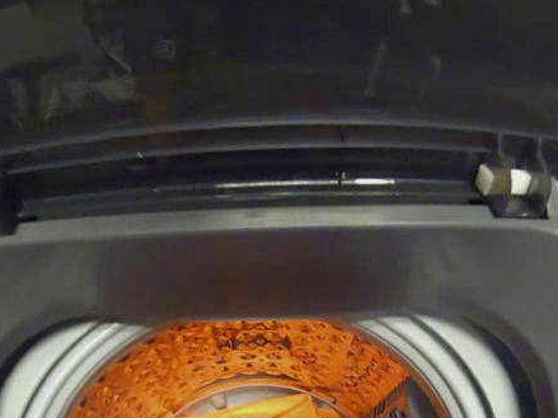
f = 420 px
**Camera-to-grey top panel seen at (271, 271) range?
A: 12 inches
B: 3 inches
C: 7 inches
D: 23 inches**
C

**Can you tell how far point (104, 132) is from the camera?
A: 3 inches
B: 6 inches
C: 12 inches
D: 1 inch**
B

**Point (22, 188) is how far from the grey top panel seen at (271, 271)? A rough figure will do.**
5 inches

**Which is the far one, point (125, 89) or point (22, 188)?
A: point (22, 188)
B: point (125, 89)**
A

